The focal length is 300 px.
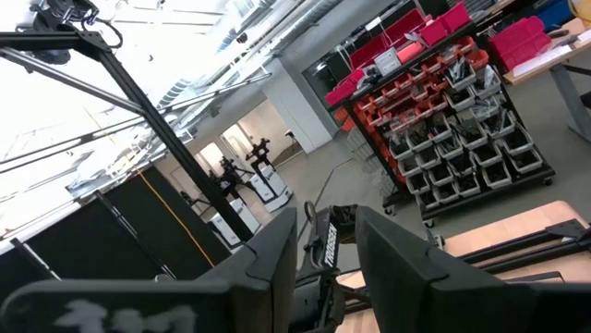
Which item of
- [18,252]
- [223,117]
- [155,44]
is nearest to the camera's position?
[18,252]

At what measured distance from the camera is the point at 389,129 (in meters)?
2.305

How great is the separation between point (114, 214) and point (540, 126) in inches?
140.14

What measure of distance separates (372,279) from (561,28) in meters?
2.647

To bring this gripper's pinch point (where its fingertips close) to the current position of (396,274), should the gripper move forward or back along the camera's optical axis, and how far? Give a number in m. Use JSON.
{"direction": "back", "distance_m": 0.038}

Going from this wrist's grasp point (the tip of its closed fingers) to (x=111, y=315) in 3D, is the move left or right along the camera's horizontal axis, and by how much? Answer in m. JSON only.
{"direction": "left", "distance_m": 0.033}

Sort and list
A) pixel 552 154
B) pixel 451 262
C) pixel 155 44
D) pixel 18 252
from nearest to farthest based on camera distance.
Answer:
pixel 451 262, pixel 18 252, pixel 552 154, pixel 155 44

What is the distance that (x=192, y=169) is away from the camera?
0.855 meters

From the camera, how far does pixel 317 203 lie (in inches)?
160.81

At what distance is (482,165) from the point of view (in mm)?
2013

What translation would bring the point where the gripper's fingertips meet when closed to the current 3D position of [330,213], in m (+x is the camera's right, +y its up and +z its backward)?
(0.051, -0.063, -0.438)

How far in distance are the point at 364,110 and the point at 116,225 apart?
2.015 metres

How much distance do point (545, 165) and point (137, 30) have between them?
3725mm

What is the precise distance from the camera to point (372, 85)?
2.126m

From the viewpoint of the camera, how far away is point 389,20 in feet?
12.632

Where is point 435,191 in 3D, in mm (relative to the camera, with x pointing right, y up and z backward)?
(1044, -167, -2233)

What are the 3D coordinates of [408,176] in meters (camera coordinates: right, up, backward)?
(0.860, -0.058, -2.283)

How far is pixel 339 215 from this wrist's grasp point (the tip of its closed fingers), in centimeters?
46.4

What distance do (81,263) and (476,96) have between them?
9.093 feet

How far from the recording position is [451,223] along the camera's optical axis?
218.9 centimetres

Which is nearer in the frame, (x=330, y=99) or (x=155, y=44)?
(x=330, y=99)

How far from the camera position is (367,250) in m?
0.090

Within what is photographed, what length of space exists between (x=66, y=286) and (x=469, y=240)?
3.142 ft

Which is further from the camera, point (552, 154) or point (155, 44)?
point (155, 44)

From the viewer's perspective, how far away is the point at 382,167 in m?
2.769

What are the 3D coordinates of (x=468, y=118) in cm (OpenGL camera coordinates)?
(116.1, 33.6, -199.6)

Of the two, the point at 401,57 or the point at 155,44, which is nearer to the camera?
the point at 401,57
